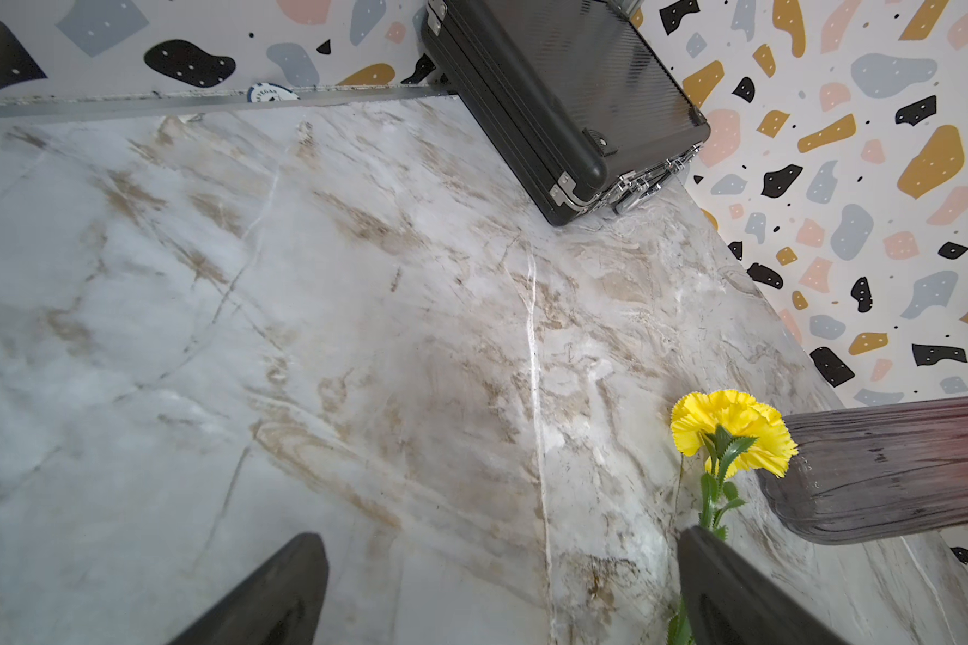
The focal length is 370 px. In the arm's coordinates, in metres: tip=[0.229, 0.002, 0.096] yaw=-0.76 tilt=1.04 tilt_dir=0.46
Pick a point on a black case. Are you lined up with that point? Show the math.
Black case: at (589, 118)
Spot straight below the gripper: (399, 544)
Error right in the image ≈ 0.095 m
Error up in the image ≈ 0.272 m
Image right, in the arm's axes = (cos(yaw), sin(yaw)) = (cos(-0.76), sin(-0.76)) = (0.725, -0.689)
Image up, in the arm's axes = (-sin(yaw), cos(yaw)) = (0.689, 0.725)
Move = error right × image right + error up × image up = 0.095 × (0.725, -0.689) + 0.272 × (0.689, 0.725) = (0.256, 0.132) m
Target = tip + move = (0.229, 0.002) + (0.256, 0.132) = (0.485, 0.134) m
Length of the move = √(0.256² + 0.132²) = 0.288 m
Lined up (within 0.02 m)? 0.288 ≥ 0.02, so no
